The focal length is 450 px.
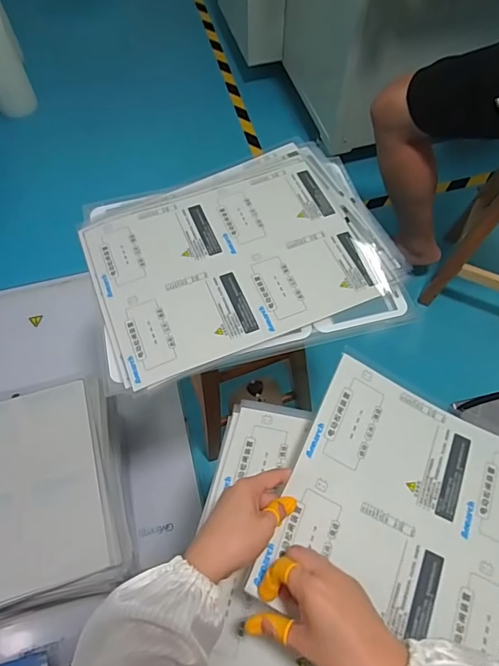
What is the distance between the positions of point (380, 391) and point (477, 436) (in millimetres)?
128

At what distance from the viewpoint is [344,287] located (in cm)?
62.1

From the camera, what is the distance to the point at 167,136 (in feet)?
8.30

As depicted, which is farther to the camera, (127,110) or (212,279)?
(127,110)

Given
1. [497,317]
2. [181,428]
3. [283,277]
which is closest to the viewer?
[283,277]

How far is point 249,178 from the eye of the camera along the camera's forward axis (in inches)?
28.67

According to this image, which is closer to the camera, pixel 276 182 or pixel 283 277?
pixel 283 277

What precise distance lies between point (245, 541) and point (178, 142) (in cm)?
253.1

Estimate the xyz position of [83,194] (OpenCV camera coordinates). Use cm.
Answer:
(-81.2, -67.7, 219.8)

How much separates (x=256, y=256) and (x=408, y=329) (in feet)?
2.88

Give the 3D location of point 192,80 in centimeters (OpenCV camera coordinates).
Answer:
(-32.8, -144.5, 257.4)

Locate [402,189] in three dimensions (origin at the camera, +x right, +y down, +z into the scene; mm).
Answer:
(369, -344, 1083)

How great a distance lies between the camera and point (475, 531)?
0.48m

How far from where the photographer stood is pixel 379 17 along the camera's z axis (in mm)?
1128

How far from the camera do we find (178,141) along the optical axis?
8.396 feet

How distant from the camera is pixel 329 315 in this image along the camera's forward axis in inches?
24.01

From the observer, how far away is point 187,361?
58.3 centimetres

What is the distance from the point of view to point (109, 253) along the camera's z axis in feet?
2.19

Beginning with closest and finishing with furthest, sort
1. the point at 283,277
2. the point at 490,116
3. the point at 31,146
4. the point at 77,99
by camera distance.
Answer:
the point at 283,277, the point at 490,116, the point at 31,146, the point at 77,99

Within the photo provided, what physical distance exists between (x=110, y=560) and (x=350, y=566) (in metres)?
0.56

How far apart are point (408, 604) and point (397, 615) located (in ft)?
0.05

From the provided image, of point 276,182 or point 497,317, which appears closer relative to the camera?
point 276,182

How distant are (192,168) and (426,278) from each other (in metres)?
1.62
